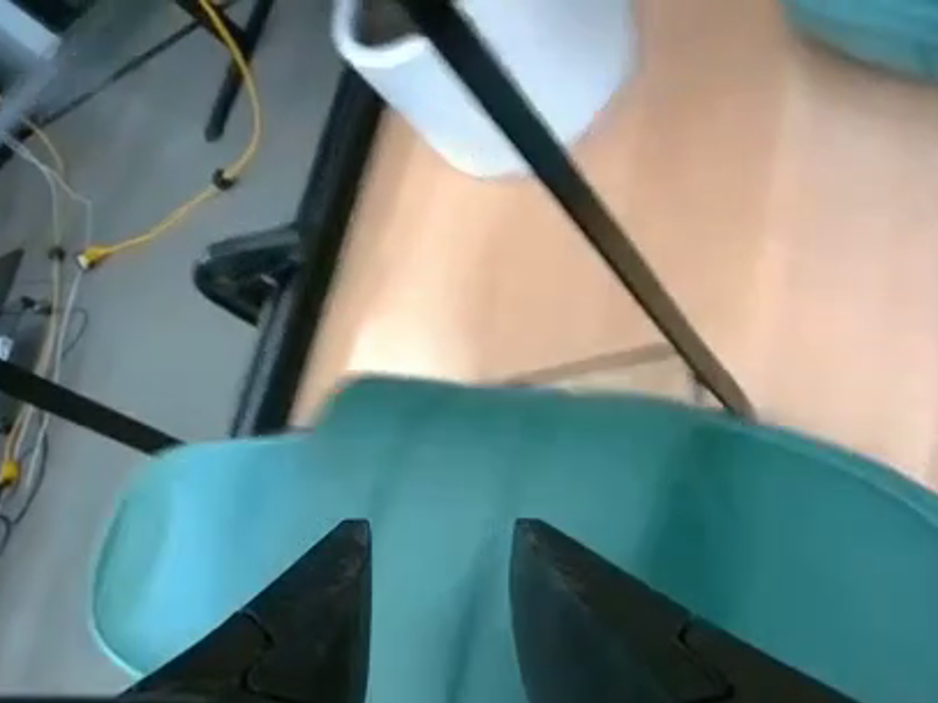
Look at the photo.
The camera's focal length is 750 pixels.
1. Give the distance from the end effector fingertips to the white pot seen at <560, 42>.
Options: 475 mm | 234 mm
234 mm
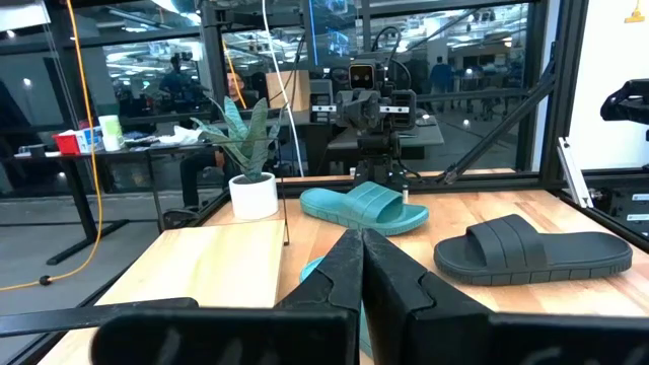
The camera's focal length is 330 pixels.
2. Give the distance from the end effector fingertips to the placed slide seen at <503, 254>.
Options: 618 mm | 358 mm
358 mm
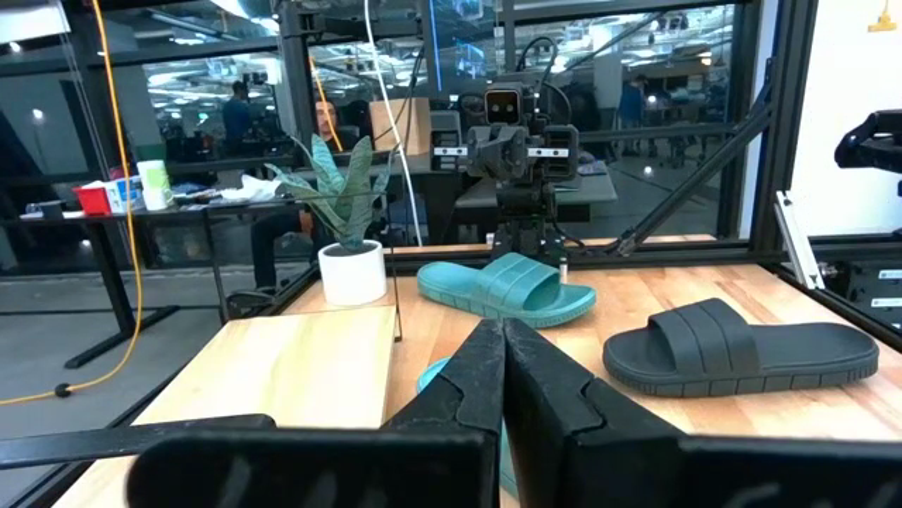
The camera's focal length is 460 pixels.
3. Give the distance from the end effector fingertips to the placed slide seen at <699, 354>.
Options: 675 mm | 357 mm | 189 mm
357 mm
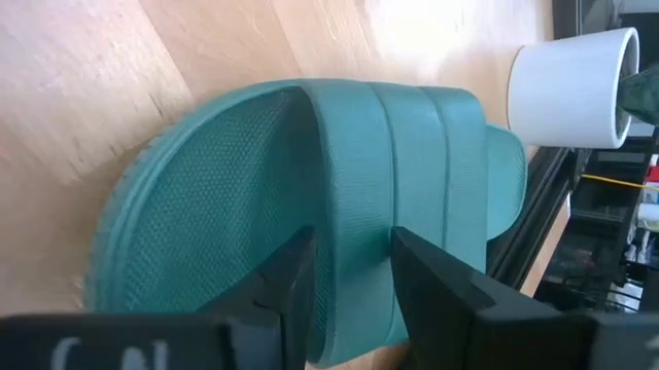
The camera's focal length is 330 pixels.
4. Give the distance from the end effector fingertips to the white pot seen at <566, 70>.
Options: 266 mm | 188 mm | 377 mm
266 mm
